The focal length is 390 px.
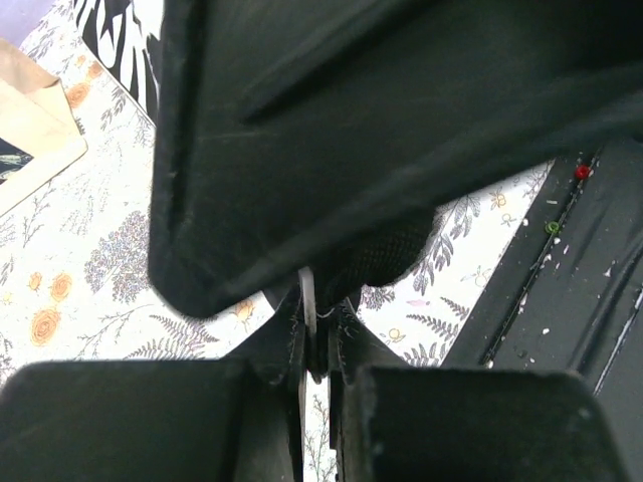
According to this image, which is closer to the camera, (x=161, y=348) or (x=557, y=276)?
(x=557, y=276)

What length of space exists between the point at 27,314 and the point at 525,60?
49.1cm

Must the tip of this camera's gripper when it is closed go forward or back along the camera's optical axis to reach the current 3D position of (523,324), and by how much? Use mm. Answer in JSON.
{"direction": "forward", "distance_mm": 114}

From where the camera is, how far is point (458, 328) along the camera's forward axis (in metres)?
0.275

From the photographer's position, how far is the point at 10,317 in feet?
1.325

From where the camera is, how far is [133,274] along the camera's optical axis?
37.4 centimetres

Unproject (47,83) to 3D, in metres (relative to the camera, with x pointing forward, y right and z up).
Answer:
(0.490, -0.348, 0.204)

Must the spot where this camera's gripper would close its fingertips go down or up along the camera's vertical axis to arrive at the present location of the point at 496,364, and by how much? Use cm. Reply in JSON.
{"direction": "down", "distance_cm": 6.1}

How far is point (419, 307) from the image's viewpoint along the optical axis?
28.7 cm

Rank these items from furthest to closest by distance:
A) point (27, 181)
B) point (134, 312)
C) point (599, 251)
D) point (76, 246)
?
point (27, 181), point (76, 246), point (134, 312), point (599, 251)

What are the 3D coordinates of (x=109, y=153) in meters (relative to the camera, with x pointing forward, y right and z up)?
(0.436, -0.240, 0.103)

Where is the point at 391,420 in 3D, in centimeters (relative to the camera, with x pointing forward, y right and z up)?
(3.9, 0.7, -1.8)

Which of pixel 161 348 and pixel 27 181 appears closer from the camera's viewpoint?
pixel 161 348

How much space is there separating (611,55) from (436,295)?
256mm

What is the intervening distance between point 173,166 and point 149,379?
0.094 feet

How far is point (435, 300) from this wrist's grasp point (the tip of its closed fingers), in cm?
16.1

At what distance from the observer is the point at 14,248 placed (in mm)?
434

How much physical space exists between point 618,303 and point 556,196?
8.4 centimetres

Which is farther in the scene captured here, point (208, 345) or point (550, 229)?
point (208, 345)

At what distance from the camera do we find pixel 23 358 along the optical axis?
1.252ft

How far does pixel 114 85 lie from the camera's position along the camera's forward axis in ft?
1.543

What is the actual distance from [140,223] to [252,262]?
1.239 ft

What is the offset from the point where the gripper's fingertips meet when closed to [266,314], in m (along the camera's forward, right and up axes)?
(0.174, -0.044, -0.038)

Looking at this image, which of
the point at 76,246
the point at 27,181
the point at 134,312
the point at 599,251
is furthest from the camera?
the point at 27,181

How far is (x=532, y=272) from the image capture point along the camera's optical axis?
0.895ft

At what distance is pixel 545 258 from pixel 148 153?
0.388 metres

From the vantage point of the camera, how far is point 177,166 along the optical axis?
5.1cm
